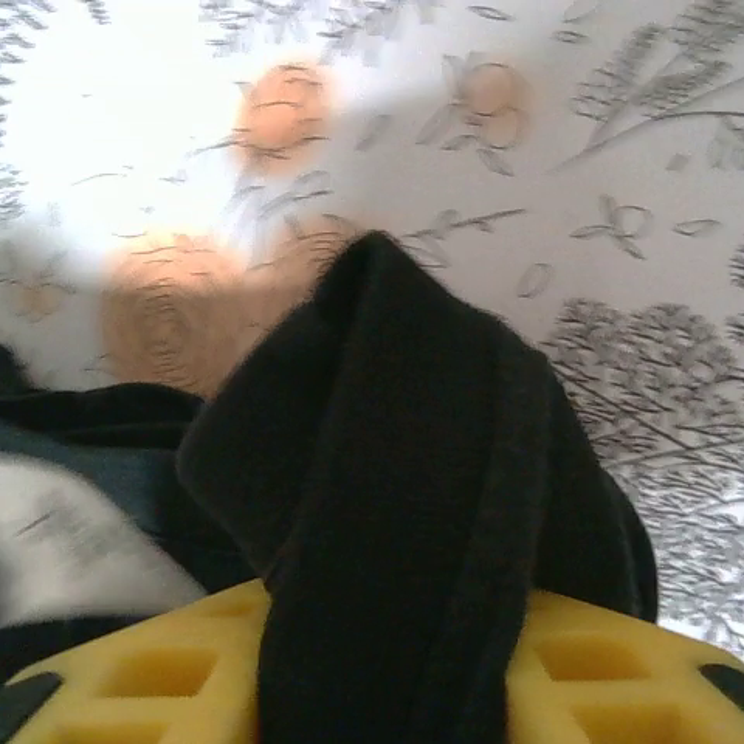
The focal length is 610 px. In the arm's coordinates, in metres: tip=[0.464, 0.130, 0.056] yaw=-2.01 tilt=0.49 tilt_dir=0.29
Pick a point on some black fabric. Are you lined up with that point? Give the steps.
Black fabric: pixel (394, 461)
Where the gripper would land: (378, 602)
Error right in the picture ≈ 0.007 m
Error up in the picture ≈ 0.025 m
Picture right, in the arm's axes = (cos(yaw), sin(yaw)) = (cos(-2.01), sin(-2.01)) = (-0.425, -0.905)
Picture up, in the arm's axes = (-sin(yaw), cos(yaw)) = (0.905, -0.425)
Move = error right × picture right + error up × picture up = 0.007 × (-0.425, -0.905) + 0.025 × (0.905, -0.425) = (0.020, -0.017) m
New position = tip + move = (0.464, 0.130) + (0.020, -0.017) = (0.484, 0.113) m
Length of the move = √(0.020² + (-0.017)²) = 0.026 m
Lined up (within 0.02 m)? 0.026 ≥ 0.02, so no
